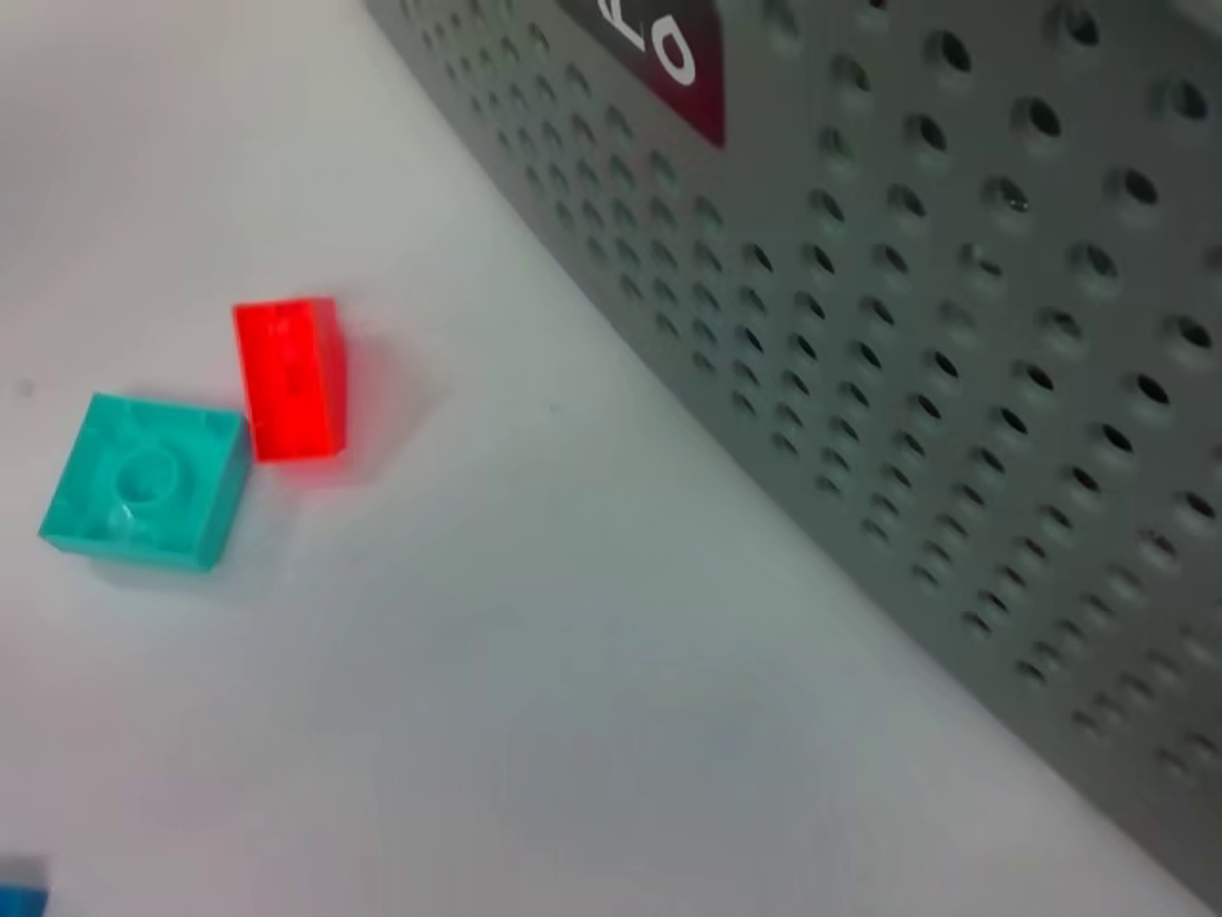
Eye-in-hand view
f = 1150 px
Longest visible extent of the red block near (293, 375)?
In real life, the red block near (293, 375) is about 0.031 meters long.
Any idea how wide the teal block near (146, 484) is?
Side to side, the width of the teal block near (146, 484) is about 0.033 meters.
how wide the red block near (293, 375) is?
For the red block near (293, 375), the width is 0.021 meters.
